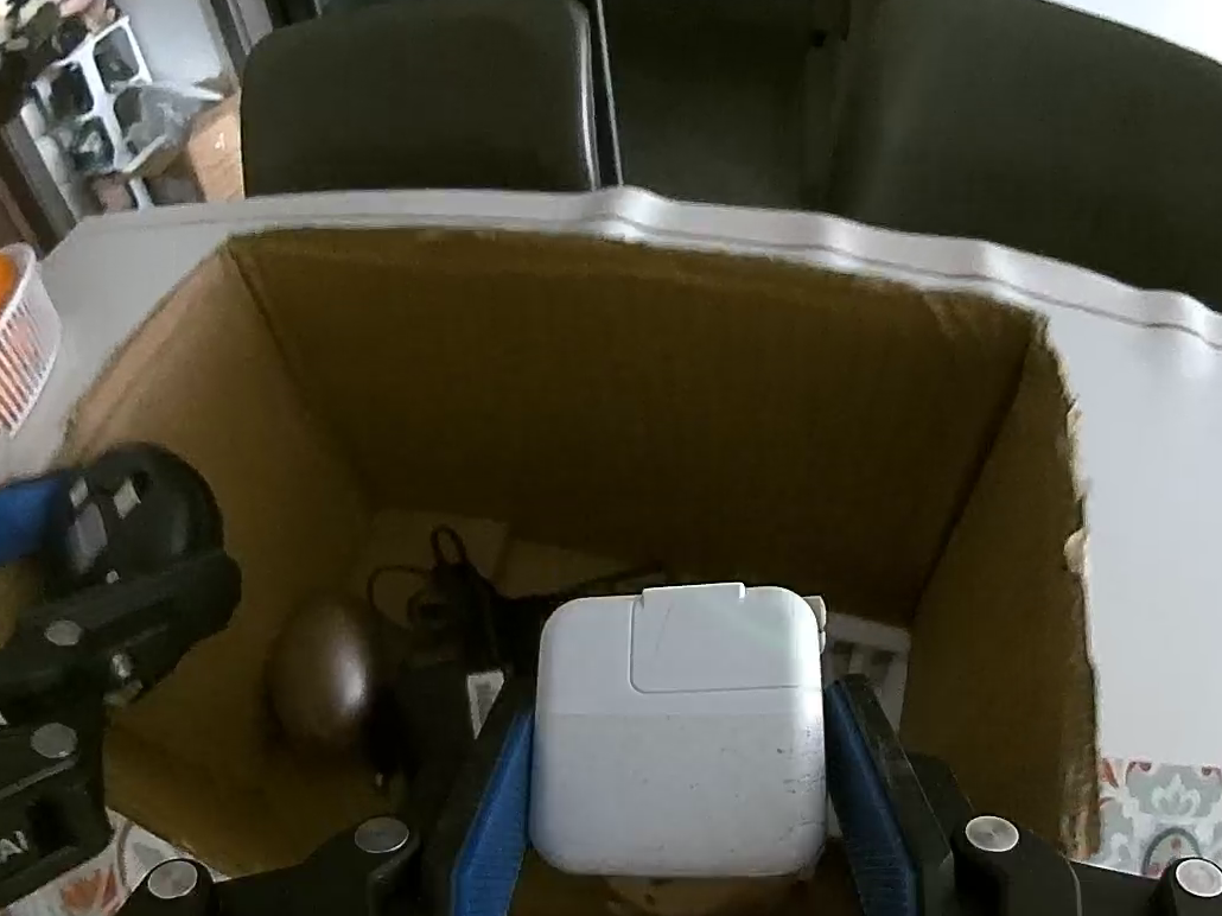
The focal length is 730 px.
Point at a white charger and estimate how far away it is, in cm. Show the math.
Position in the image: (675, 699)
Edges: (535, 730), (822, 730)
Size in pixels = 822 - 535 = 287 px
True size: about 4.1 cm
Distance = focal length * true size / size in pixels = 730 * 4.1 / 287 = 10.4 cm
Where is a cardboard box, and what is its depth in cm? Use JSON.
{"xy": [860, 443], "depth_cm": 18.7}
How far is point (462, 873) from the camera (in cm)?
7.1
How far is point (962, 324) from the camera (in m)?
0.15
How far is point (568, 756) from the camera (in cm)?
9.9
